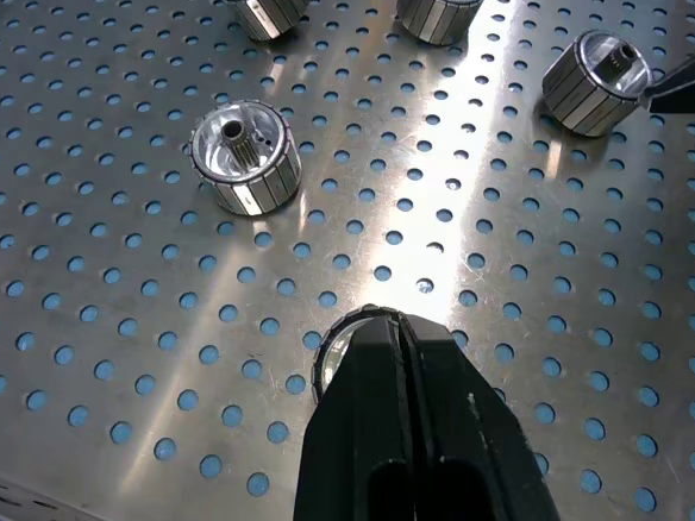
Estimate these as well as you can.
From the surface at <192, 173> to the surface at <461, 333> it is 12.6 centimeters.
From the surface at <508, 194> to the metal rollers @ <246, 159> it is 10.2 centimeters.
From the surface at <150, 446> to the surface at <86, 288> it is 6.6 centimeters.
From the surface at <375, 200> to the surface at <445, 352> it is 11.5 centimeters.
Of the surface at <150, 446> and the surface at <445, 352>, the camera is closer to the surface at <445, 352>.
